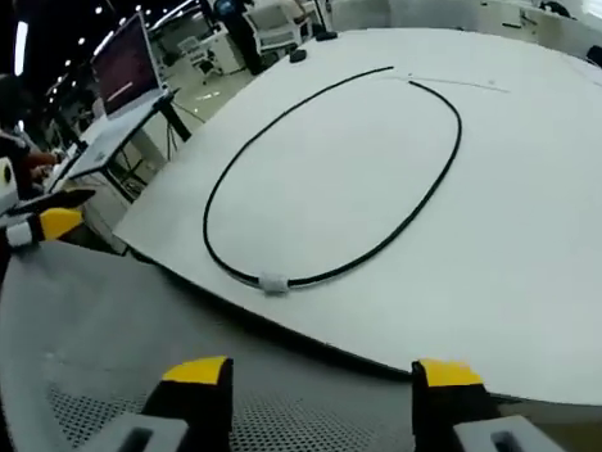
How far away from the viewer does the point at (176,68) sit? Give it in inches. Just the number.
176.0
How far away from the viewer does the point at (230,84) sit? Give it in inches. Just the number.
125.4
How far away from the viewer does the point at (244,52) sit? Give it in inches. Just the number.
117.8
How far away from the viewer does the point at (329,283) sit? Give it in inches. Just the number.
10.7
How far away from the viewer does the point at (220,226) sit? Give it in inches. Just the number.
14.9
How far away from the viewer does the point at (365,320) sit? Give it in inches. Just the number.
9.3
